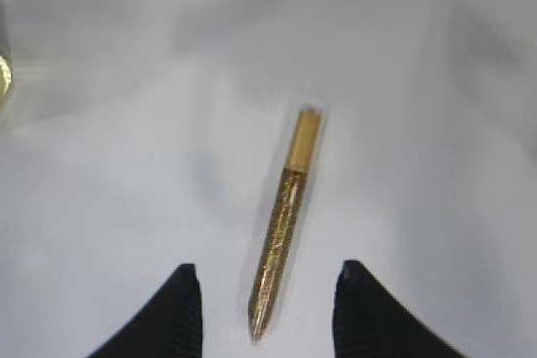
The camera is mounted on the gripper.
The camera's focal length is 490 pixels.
Lining my fingers up with the gold glue stick takes a sideways move of 1.3 centimetres right.
For the fingertips to be even with the gold glue stick, the arm must advance 12.7 centimetres.
